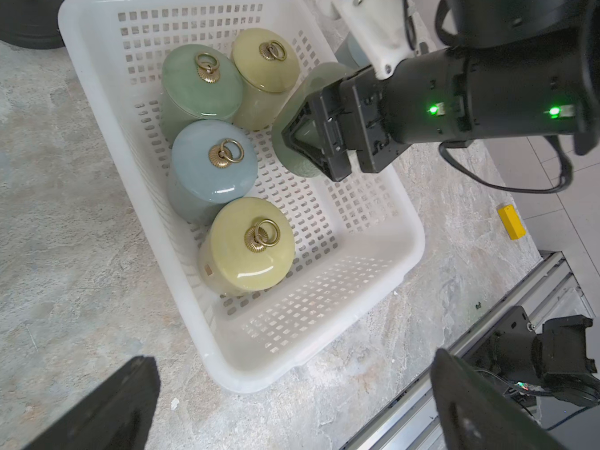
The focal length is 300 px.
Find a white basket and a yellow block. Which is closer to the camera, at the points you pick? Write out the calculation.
White basket: pixel (259, 334), depth ≈ 28.6 cm
Yellow block: pixel (509, 215), depth ≈ 57.3 cm
Compare the depths: 28.6 < 57.3
Closer: white basket
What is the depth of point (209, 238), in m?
0.260
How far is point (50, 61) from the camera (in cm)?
32.3
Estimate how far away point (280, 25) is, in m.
0.388
